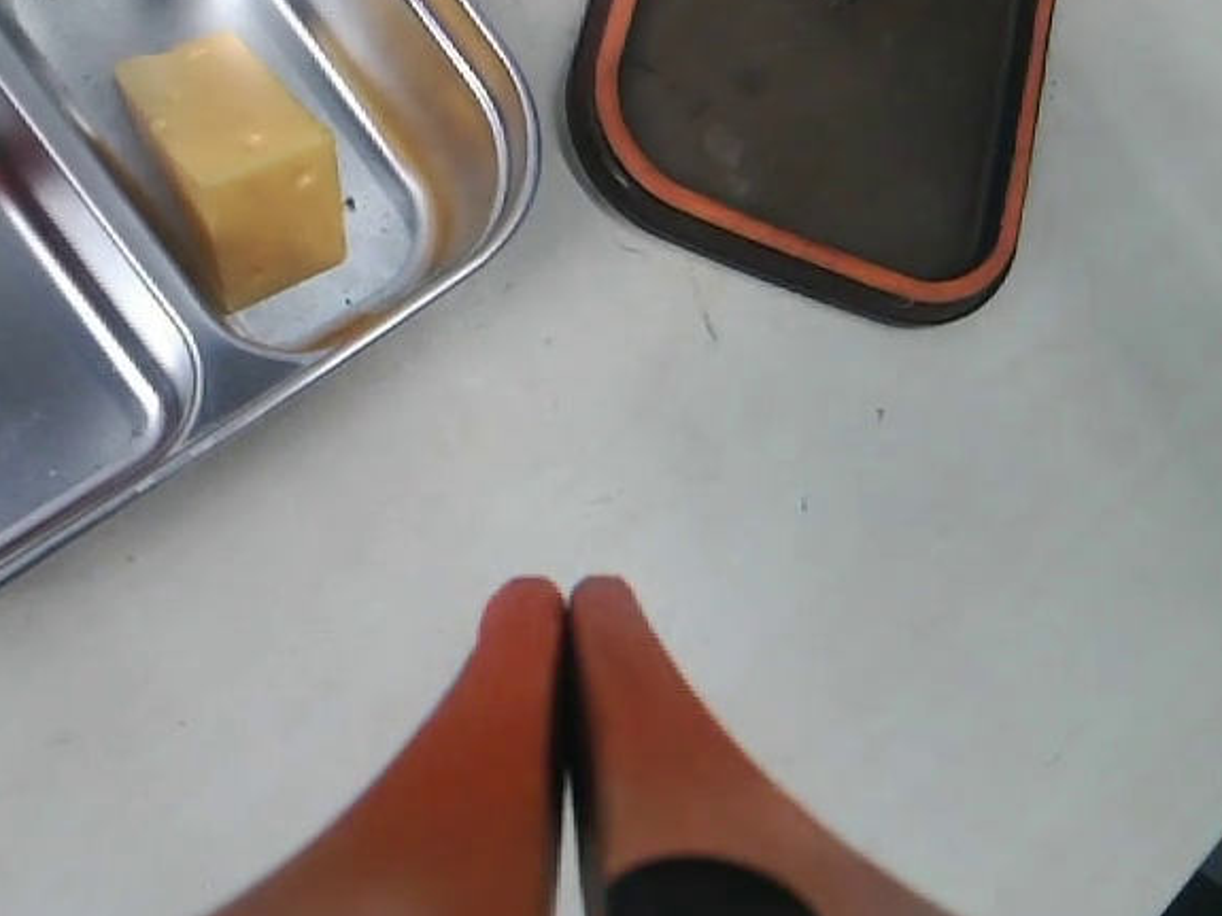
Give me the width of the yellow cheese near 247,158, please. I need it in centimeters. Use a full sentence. The width of the yellow cheese near 247,158 is 3.6 cm.
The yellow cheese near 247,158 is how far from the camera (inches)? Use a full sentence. In camera coordinates, the yellow cheese near 247,158 has a depth of 9.2 in.
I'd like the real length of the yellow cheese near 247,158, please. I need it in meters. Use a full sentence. Judging from the image, the yellow cheese near 247,158 is about 0.068 m long.
